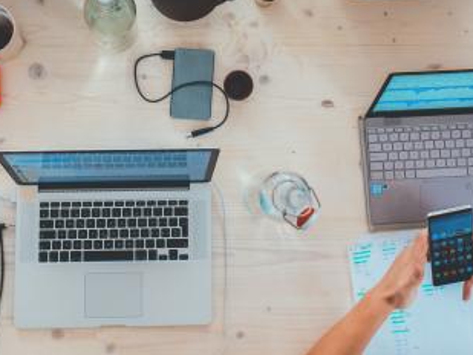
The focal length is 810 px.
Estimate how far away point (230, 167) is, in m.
1.540
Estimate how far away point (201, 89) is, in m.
1.556
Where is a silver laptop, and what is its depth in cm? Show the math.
Position in the image: (112, 237)
Edge pixels: (16, 239), (210, 234)
Apparent span = √((210 - 16)² + (239 - 234)²) = 194 px
True span ≈ 35.6 cm
Depth = focal length · true span / apparent span = 810 · 35.6 / 194 = 148.6 cm
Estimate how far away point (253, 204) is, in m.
1.534
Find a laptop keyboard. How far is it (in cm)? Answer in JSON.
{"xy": [446, 150], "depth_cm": 155.0}
